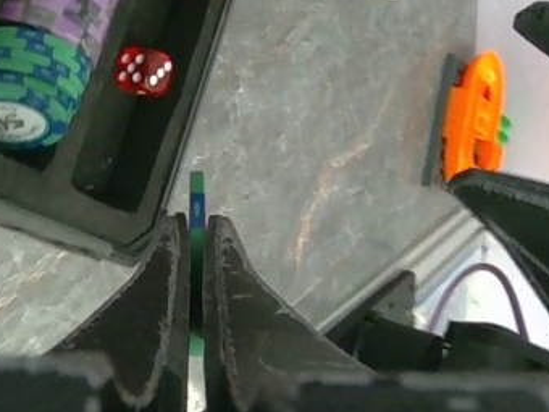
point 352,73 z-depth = 52.6 centimetres
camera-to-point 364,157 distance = 56.5 centimetres
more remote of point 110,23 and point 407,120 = Point 407,120
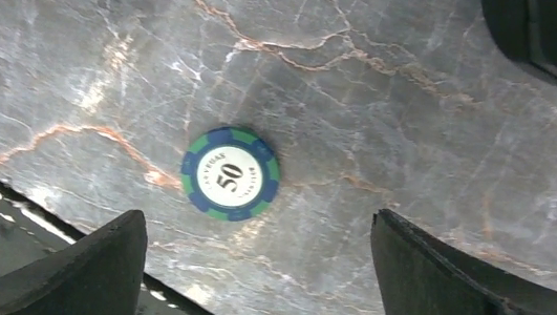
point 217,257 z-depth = 19.9 centimetres
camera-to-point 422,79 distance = 16.9 centimetres
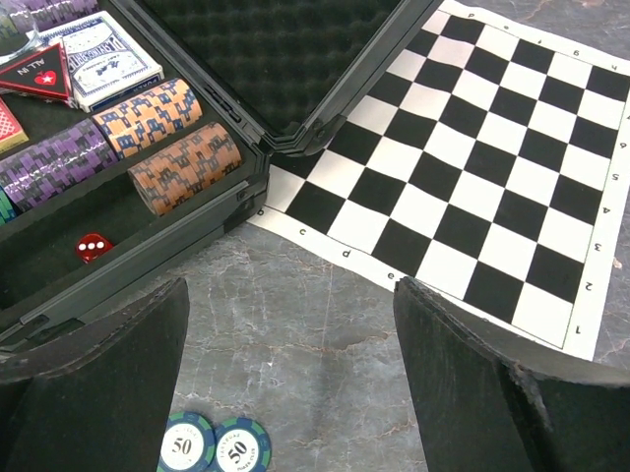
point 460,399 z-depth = 9.2 centimetres
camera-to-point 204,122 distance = 30.4 centimetres
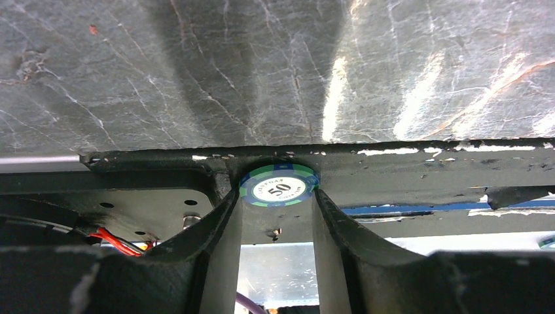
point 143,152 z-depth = 11.9 centimetres
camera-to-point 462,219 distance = 19.0 centimetres
